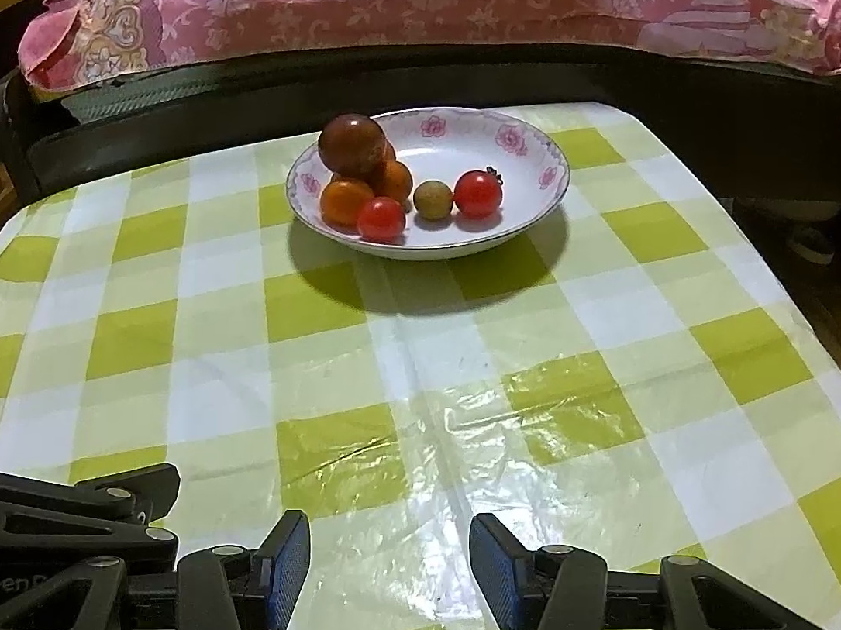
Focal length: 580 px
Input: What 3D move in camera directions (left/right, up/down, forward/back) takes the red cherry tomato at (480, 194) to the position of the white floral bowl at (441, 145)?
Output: 0.016 metres to the left / 0.064 metres up / 0.070 metres forward
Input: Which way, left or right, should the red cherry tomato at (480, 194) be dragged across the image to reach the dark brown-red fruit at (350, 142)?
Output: left
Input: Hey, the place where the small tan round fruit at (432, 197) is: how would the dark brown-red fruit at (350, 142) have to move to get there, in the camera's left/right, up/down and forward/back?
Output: 0.050 metres to the right / 0.033 metres down / 0.012 metres forward
